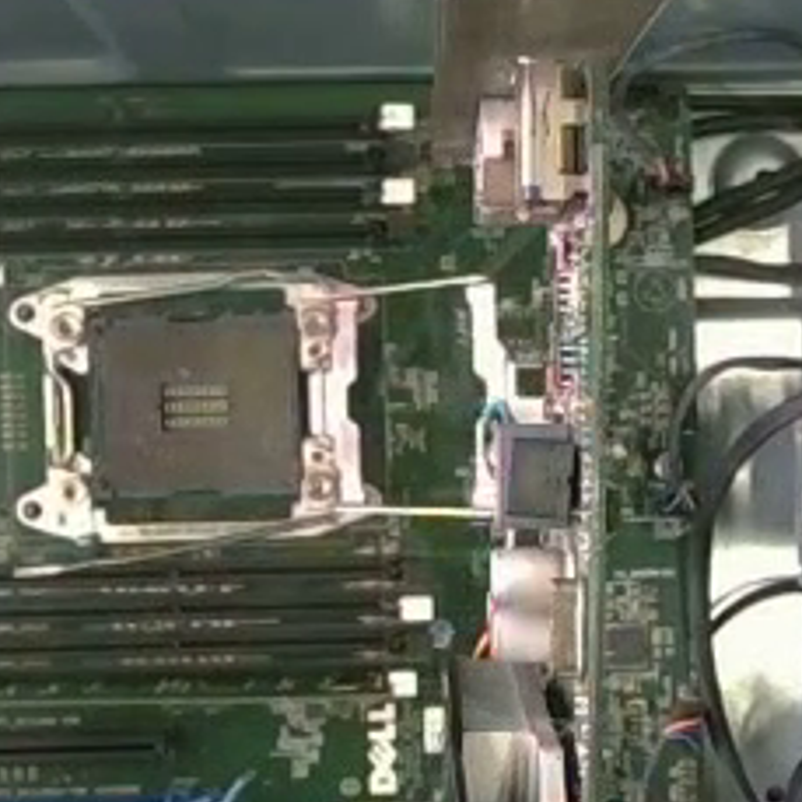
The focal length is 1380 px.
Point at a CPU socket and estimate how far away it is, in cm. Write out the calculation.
Location: (201, 415)
Endpoints: (47, 409), (348, 409)
Size in pixels = 348 - 47 = 301 px
True size ≈ 8.6 cm
Depth = focal length * true size / size in pixels = 1380 * 8.6 / 301 = 39.4 cm
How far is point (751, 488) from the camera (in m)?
0.404
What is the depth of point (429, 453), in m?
0.395
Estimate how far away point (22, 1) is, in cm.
30.9
